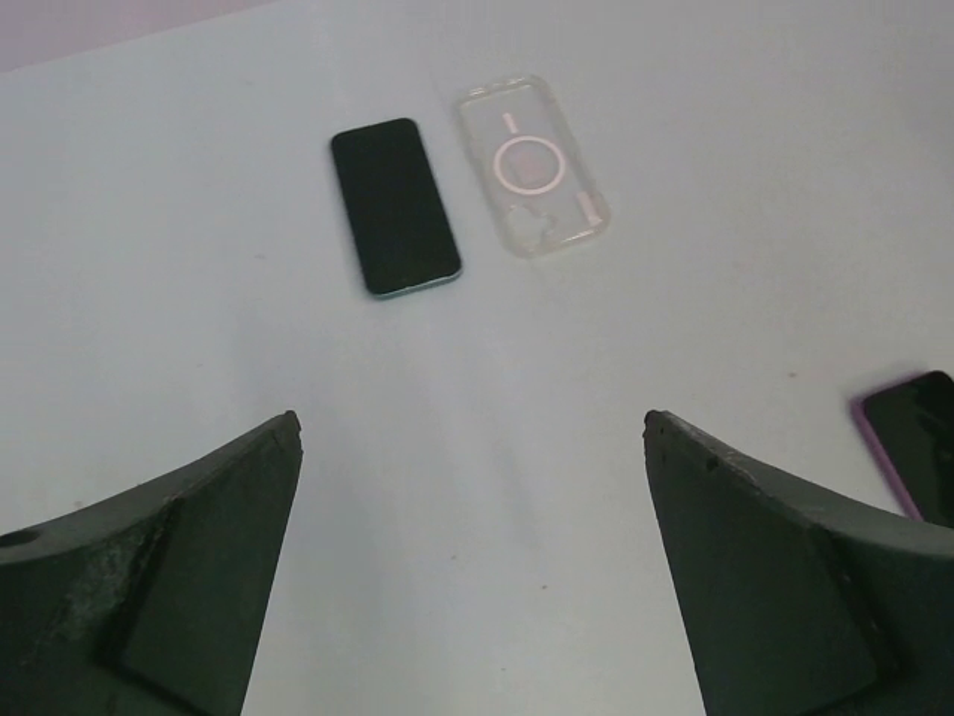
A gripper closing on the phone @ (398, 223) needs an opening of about 6.8 centimetres.
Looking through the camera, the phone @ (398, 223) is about 42.2 centimetres away.
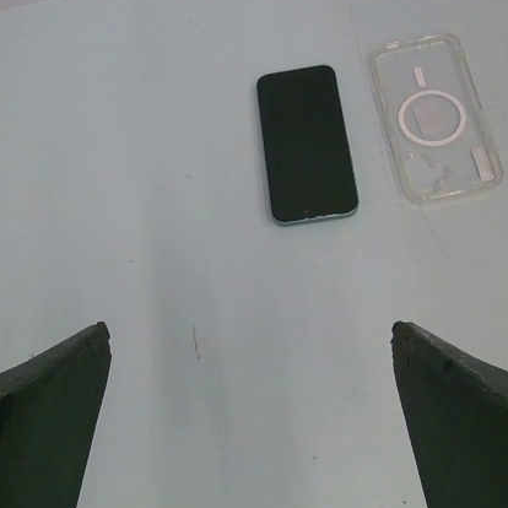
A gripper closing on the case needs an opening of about 8.1 centimetres.
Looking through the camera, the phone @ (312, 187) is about 38.9 centimetres away.
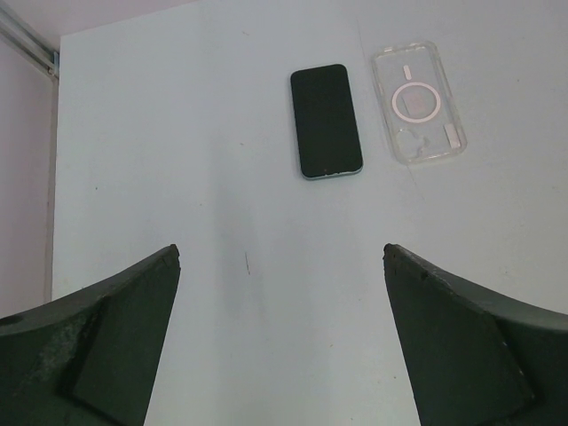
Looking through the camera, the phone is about 41.0 centimetres away.
